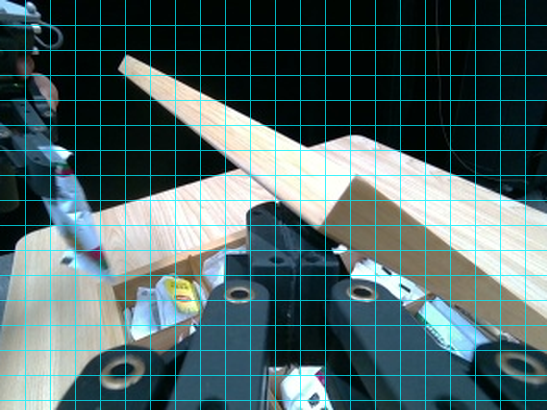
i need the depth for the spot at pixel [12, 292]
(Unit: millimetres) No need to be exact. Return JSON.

{"value_mm": 403}

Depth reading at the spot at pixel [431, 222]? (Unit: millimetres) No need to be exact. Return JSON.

{"value_mm": 458}

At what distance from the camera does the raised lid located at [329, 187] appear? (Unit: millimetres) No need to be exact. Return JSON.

{"value_mm": 73}

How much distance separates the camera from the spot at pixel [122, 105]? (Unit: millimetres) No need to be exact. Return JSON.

{"value_mm": 1122}

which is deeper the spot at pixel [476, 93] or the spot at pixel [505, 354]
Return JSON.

{"value": "spot at pixel [476, 93]"}

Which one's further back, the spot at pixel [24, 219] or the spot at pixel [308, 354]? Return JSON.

{"value": "spot at pixel [24, 219]"}

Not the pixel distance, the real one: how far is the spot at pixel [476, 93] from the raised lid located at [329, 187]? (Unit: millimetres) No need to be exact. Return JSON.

{"value_mm": 1638}

